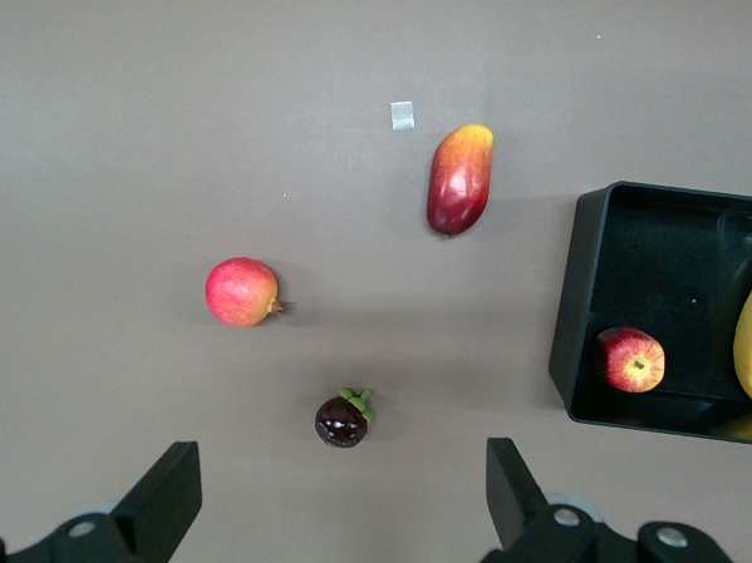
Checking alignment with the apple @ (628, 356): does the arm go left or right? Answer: right
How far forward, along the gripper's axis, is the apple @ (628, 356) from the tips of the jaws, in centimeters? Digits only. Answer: 34.2
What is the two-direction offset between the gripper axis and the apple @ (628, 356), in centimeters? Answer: 27.5 to the right and 6.2 down
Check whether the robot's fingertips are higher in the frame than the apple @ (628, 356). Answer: no
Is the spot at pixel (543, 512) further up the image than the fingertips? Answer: no
